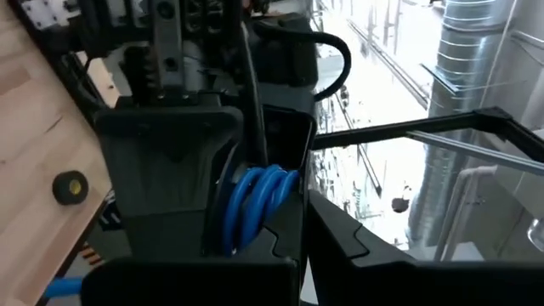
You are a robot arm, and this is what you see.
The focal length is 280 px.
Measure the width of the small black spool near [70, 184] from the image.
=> about 8 centimeters
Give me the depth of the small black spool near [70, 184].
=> about 60 centimeters
